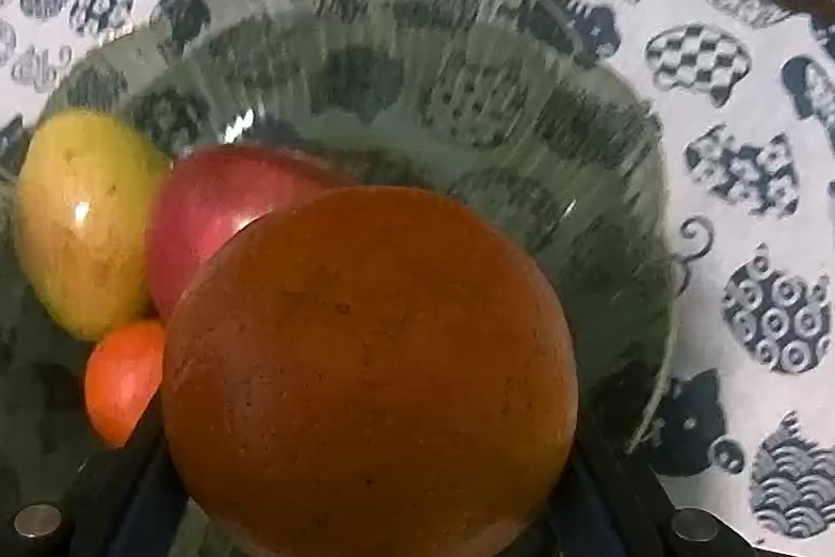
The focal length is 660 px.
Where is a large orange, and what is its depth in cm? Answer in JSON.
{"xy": [367, 365], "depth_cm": 8.2}
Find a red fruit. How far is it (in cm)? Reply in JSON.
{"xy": [212, 191], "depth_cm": 16.9}
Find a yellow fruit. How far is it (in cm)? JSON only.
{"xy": [87, 177], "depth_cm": 19.6}
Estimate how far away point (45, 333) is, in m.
0.246
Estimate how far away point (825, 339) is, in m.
0.164
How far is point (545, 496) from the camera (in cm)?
9.2
